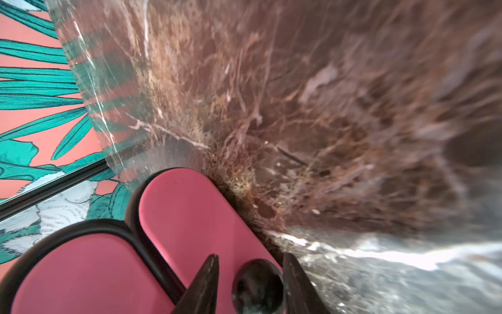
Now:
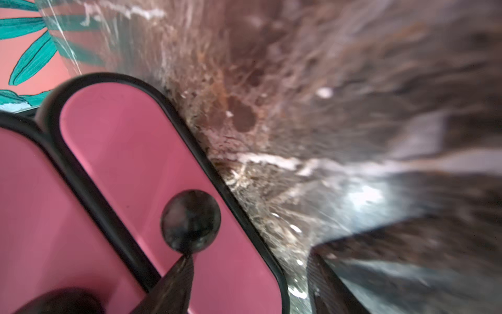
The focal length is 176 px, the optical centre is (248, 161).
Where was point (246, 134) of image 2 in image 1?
[268, 219]
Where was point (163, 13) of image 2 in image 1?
[207, 147]
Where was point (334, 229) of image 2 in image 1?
[338, 285]
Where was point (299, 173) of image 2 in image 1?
[308, 248]
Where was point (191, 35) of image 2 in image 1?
[228, 163]
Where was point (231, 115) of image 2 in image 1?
[257, 207]
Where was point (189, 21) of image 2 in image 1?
[227, 157]
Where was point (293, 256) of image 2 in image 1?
hidden
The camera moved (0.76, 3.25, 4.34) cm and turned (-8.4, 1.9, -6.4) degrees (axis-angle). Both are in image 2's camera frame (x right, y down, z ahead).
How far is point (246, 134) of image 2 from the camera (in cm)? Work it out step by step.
Same point in image 1: (268, 219)
Lens distortion: small
Corrected for the turn = (268, 219) rotated by (8.4, -1.9, 6.4) degrees = (257, 193)
Disparity in y = 193 - 134 = 59 px
Pixels from centre = 193 - 161 = 32 px
Depth = (focal length · move down - pixels from centre · move ahead) / disparity = (176 · 3.25 - 32 · 4.34) / 59 = (572 - 138.88) / 59 = 433.12 / 59 = 7.3 cm
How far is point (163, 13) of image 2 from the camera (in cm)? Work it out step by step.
Same point in image 1: (207, 147)
Lens distortion: small, but non-square pixels can throw off triangulation
Depth ≈ 8.2 cm
